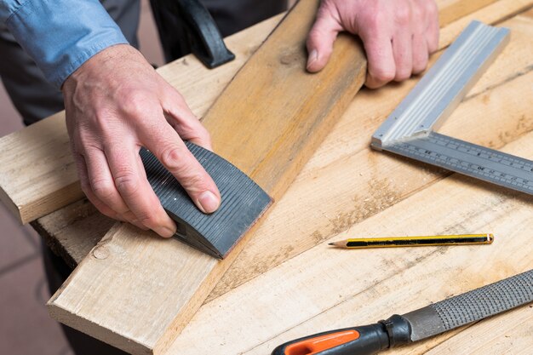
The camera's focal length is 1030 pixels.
In this image, the depth of the yellow pencil is roughly 40 inches.
Measured from the camera, the black sanding block is 40 inches away.
The surface at [313, 58] has a depth from the camera of 47 inches.
The camera depth at the surface at [33, 84] is 57 inches.
distance from the yellow pencil near [415, 242] to the surface at [288, 139] is roughly 7 inches
